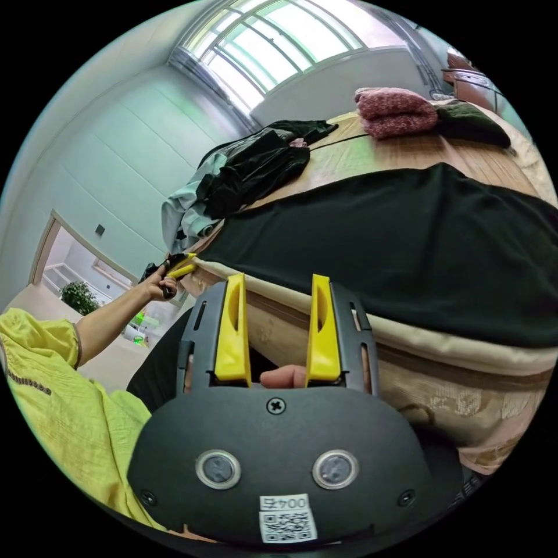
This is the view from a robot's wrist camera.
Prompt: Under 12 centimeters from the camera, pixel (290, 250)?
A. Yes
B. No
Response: B

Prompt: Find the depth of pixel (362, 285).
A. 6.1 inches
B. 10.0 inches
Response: A

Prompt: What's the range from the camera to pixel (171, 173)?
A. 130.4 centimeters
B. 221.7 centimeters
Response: A

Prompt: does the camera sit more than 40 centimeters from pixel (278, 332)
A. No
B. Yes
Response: A

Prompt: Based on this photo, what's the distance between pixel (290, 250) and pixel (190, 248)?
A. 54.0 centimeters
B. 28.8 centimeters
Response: A

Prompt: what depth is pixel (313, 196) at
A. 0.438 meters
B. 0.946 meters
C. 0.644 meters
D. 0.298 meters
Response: D

